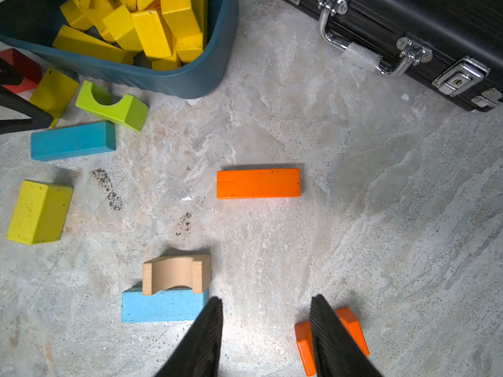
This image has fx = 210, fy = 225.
What lateral correction lines the TCP up with the blue bar at 163,307 in centimetres? -> Maybe 10.0 cm left.
Shift the hand to face the teal bar at 74,140: how much over and up or down in centimetres? -> You'd go 21.2 cm left and 2.5 cm up.
Please identify which of the orange bar at 258,183 and the red block is closest to the gripper fingertips. -> It would be the orange bar.
To line the tool tip up with the lime-green arch, do you move up or down in the image? -> Up from the camera's view.
hmm, the lime-green arch... left of my hand or right? -> Left, judging by the image.
